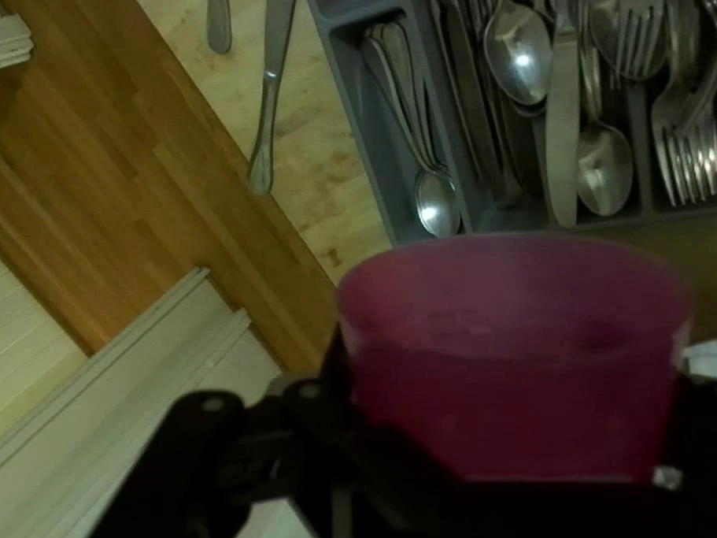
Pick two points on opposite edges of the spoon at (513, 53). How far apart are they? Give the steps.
True size ≈ 4.3 cm
Endpoints: (484, 53), (552, 53)
Size in the image = 552 − 484 = 68 px
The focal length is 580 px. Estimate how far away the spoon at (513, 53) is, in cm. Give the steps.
Depth = focal length × true size / size in the image = 580 × 4.3 / 68 = 36.7 cm
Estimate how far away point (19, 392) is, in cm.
223.2
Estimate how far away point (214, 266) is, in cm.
195.4
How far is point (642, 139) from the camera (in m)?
0.381
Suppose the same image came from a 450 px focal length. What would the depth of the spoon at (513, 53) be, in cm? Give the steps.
Depth = focal length × true size / size in the image = 450 × 4.3 / 68 = 28.5 cm
